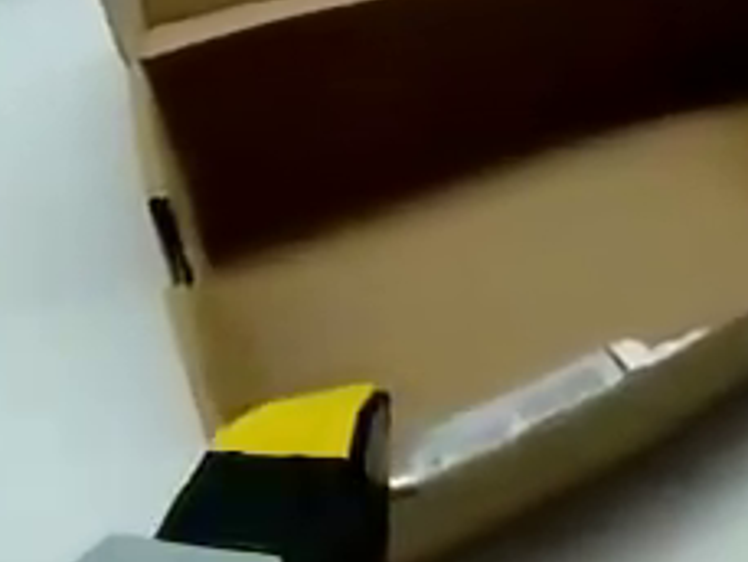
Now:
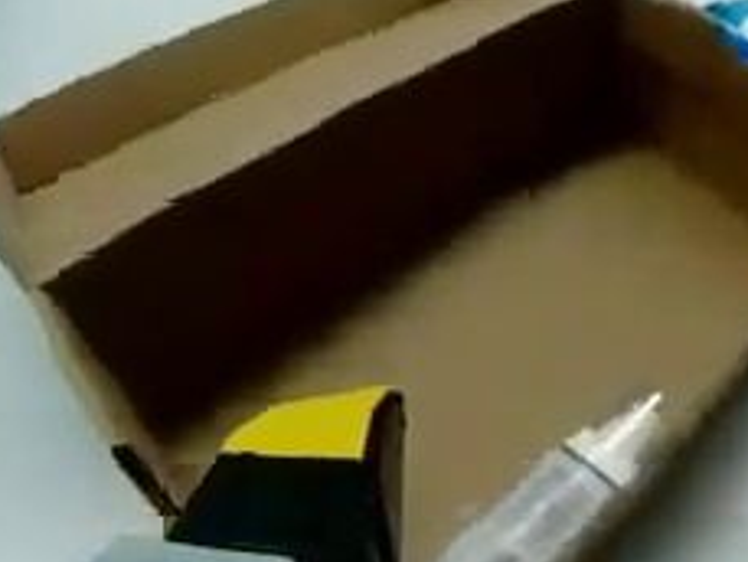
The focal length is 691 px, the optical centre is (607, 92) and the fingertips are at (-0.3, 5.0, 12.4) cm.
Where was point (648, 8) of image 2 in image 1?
out of view
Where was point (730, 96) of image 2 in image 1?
out of view
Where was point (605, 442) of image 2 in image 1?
[651, 356]
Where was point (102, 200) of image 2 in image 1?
[224, 19]
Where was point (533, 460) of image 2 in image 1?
[574, 357]
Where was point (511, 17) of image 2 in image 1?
out of view
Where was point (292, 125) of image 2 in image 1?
out of view
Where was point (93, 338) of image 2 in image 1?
[177, 131]
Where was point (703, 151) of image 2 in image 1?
out of view
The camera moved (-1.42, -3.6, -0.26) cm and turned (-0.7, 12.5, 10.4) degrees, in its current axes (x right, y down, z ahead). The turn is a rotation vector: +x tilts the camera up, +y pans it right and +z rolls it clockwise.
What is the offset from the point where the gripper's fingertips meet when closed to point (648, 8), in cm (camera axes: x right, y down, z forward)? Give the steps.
In image 1: out of view, so can't triangulate
Estimated depth: about 33.0 cm
Right of the camera = (x - centre x) * depth / focal length = (648 - 607) * 33.0 / 691 = 2.0 cm
Down from the camera = (y - centre y) * depth / focal length = (8 - 92) * 33.0 / 691 = -4.0 cm
From the fingertips = (right, down, depth) - fingertips = (2.0, -4.0, 33.0) - (-0.3, 5.0, 12.4) = (2.3, -9.0, 20.6) cm
Between the fingers? no
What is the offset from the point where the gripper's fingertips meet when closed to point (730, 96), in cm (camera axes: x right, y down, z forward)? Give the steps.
In image 1: out of view, so can't triangulate
Estimated depth: about 32.4 cm
Right of the camera = (x - centre x) * depth / focal length = (730 - 607) * 32.4 / 691 = 5.8 cm
Down from the camera = (y - centre y) * depth / focal length = (96 - 92) * 32.4 / 691 = 0.2 cm
From the fingertips = (right, down, depth) - fingertips = (5.8, 0.2, 32.4) - (-0.3, 5.0, 12.4) = (6.1, -4.8, 20.0) cm
Between the fingers? no
